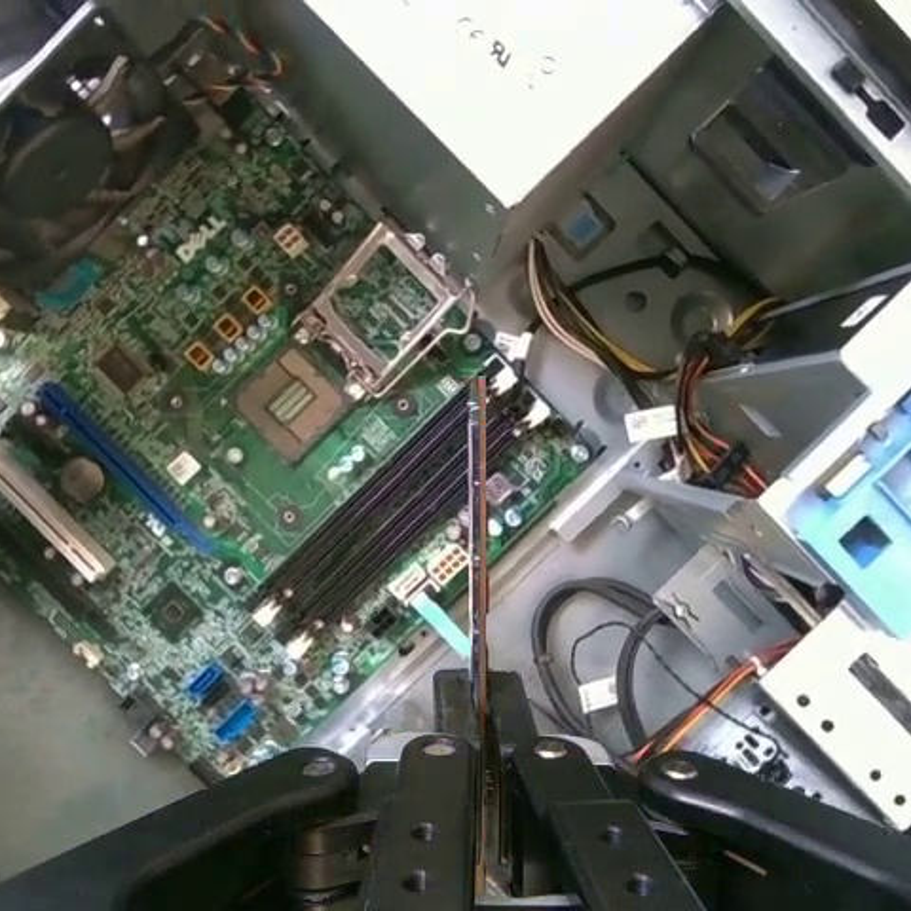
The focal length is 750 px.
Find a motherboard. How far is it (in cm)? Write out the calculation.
Position in the image: (207, 464)
Edges: (54, 627), (436, 260)
Apparent span = sqrt((436 - 54)^2 + (627 - 260)^2) = 530 px
Real span ≈ 24.8 cm
Depth = focal length * real span / apparent span = 750 * 24.8 / 530 = 35.1 cm
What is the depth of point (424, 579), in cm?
34.8
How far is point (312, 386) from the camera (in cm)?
34.7
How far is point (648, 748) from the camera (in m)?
0.322
